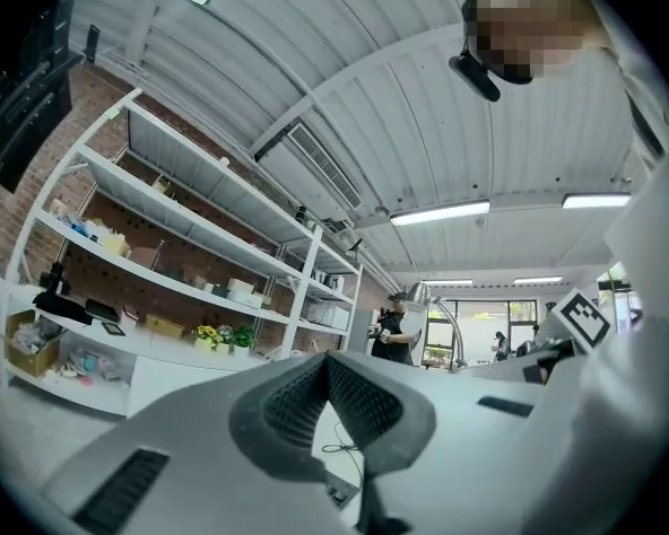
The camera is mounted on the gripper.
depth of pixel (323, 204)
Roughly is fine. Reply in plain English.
From where the picture was taken, pixel (323, 204) is about 2.4 m away.
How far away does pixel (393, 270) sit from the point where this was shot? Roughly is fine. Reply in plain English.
Pixel (393, 270) is at a depth of 4.6 m.
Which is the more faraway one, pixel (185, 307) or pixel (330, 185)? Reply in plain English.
Seen from the camera, of pixel (185, 307) and pixel (330, 185) the further one is pixel (330, 185).
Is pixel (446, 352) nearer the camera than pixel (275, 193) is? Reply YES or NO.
NO
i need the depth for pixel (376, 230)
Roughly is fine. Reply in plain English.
Seen from the camera, pixel (376, 230) lies at a depth of 3.4 m.
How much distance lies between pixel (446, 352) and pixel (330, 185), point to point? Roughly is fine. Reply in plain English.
The 3D distance between pixel (446, 352) and pixel (330, 185) comes to 6.3 m.
